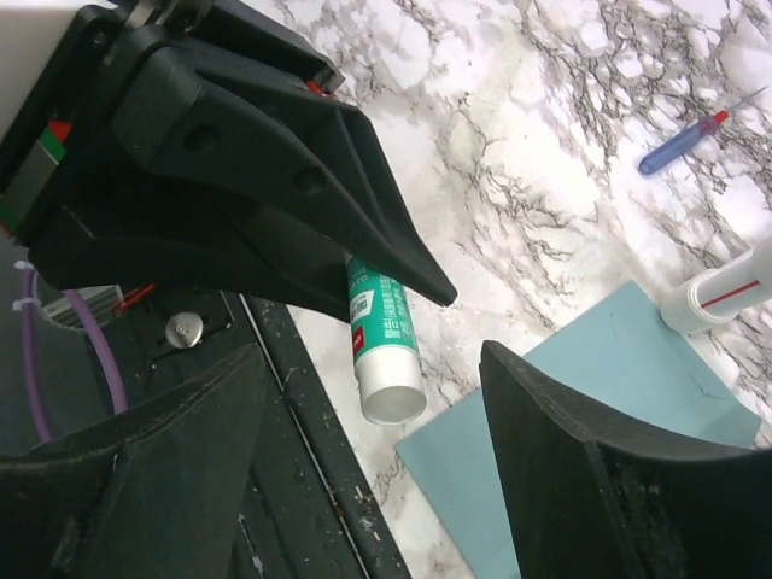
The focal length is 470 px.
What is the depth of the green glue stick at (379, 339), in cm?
13.4
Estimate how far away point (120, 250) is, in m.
0.110
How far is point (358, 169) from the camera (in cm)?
15.5
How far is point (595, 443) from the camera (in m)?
0.070
